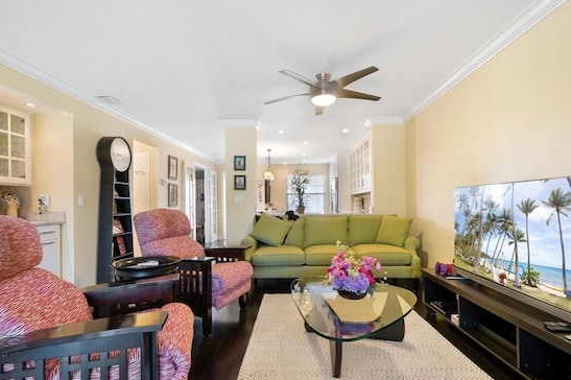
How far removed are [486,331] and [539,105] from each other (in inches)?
66.5

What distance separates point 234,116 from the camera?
4.28m

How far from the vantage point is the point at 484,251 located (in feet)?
6.72

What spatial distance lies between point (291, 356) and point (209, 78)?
9.06 ft

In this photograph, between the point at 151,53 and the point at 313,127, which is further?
the point at 313,127

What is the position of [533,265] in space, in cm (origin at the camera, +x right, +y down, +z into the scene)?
(154, 47, 161)

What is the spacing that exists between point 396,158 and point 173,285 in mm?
3745

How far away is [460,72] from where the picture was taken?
2759 millimetres

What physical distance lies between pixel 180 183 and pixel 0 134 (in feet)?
11.1

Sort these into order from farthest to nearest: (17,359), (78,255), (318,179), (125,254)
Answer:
1. (318,179)
2. (125,254)
3. (78,255)
4. (17,359)

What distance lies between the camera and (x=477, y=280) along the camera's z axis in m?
2.10

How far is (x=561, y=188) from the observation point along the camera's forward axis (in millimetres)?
1461

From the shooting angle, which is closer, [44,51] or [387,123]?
[44,51]

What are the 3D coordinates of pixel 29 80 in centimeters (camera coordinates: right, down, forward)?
(-253, -107, 286)

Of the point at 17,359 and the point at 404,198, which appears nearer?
the point at 17,359

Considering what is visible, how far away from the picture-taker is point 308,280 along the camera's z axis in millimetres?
2608

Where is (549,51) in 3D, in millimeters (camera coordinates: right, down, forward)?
(1810, -942, 1846)

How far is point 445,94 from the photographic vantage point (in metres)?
3.18

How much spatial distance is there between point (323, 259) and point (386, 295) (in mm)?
1305

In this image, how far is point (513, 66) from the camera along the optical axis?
217 centimetres

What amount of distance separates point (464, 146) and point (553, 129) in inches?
40.4

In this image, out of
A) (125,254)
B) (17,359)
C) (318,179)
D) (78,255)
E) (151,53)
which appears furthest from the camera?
(318,179)

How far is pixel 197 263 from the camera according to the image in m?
2.42
